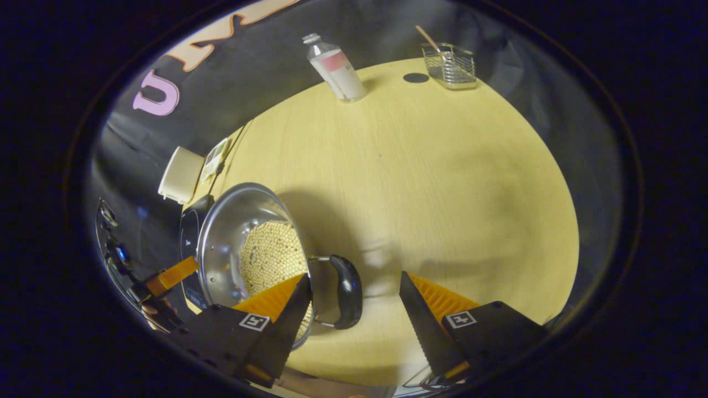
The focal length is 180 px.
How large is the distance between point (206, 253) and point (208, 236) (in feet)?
0.133

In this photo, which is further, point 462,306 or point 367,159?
point 367,159

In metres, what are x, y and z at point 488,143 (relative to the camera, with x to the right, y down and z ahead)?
(0.191, -0.098, 0.186)

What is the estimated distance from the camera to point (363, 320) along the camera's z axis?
17.5 cm

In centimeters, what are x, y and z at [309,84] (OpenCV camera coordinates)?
(-12.6, -37.9, 38.2)

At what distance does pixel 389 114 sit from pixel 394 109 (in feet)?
0.053

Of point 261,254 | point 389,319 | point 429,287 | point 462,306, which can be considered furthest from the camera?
point 261,254

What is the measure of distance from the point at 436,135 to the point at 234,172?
18.56 inches

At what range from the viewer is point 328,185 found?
0.843ft

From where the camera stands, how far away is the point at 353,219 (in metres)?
0.226

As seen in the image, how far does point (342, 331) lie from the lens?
0.178 metres

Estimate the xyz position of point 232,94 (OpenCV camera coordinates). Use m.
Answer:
(-0.365, -0.369, 0.334)

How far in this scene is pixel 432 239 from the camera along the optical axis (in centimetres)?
18.2

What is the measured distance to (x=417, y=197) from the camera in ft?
0.670

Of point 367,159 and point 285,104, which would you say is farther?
point 285,104

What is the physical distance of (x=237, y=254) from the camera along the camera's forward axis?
0.918 feet

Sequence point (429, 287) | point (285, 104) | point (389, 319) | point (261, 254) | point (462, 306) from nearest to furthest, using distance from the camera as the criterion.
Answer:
point (462, 306) < point (429, 287) < point (389, 319) < point (261, 254) < point (285, 104)

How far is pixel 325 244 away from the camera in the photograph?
0.227 metres

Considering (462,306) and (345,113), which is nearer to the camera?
(462,306)

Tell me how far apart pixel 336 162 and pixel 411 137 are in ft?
0.398

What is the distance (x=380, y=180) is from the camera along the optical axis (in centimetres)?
22.9

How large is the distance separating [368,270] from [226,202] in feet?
0.806

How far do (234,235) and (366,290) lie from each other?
261 millimetres
